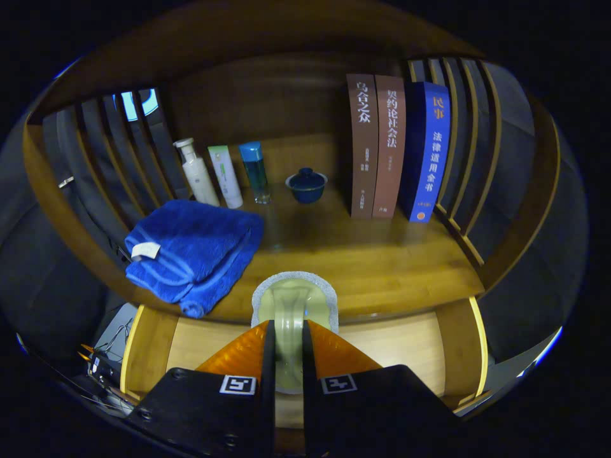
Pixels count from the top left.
### Which of the two, the countertop near (386, 267) or the white tube near (225, 176), is further from the camera? Reply in plain English.
The white tube is further away.

### Is it the blue bottle near (255, 172) or the spot at (240, 311) that's farther from the camera? Reply in plain English.
It's the blue bottle near (255, 172).

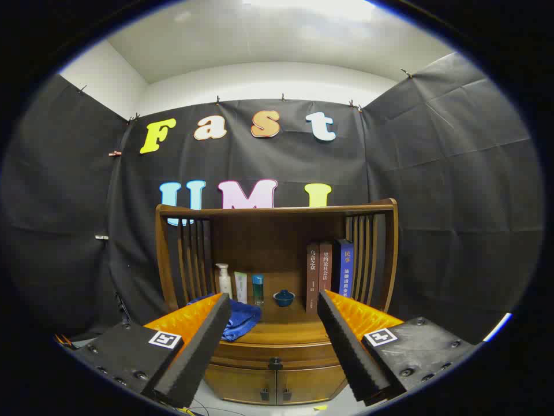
### Which of the two, the slatted wooden hutch near (278, 211) or the little blue bowl near (283, 297), is further from the camera? Reply in plain English.
The little blue bowl is further away.

### Is it the small blue-capped bottle near (258, 288) or the blue cloth near (240, 320) that's farther from the camera? Reply in plain English.
It's the small blue-capped bottle.

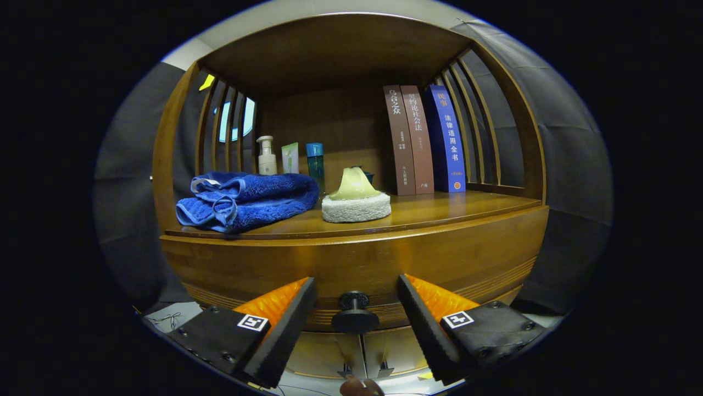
### Which of the two, the spot at (377, 113) or the desk near (439, 212), is further from the camera? Reply in plain English.
The spot at (377, 113) is further away.

### Is it the spot at (386, 286) or the spot at (356, 179) that's farther from the camera? Reply in plain English.
It's the spot at (356, 179).

